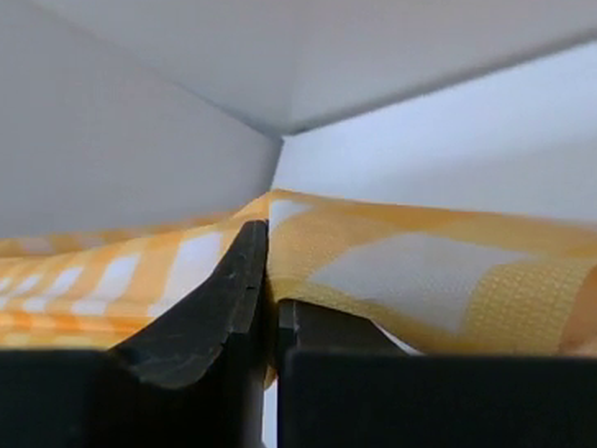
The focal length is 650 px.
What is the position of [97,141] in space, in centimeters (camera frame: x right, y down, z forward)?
(-28.5, -11.7, 90.8)

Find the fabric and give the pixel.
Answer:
(458, 273)

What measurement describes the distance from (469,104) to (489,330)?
705 mm

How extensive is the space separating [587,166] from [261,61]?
17.66 inches

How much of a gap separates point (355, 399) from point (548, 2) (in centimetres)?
68.0

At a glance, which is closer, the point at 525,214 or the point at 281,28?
the point at 525,214

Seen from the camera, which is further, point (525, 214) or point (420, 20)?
point (420, 20)

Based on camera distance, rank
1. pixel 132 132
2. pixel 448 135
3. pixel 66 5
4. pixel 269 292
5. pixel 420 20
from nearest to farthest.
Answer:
pixel 269 292 → pixel 420 20 → pixel 448 135 → pixel 66 5 → pixel 132 132

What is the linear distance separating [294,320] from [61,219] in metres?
0.842

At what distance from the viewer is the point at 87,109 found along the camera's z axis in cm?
90.3

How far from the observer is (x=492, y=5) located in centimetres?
64.6

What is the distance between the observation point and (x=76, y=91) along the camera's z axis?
2.932 ft

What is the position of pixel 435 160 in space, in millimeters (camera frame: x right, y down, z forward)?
(166, -78, 776)

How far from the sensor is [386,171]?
844 mm

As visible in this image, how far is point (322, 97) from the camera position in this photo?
921 mm

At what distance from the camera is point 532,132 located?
26.57 inches

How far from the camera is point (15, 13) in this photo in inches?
33.36

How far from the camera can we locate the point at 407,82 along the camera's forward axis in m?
0.831
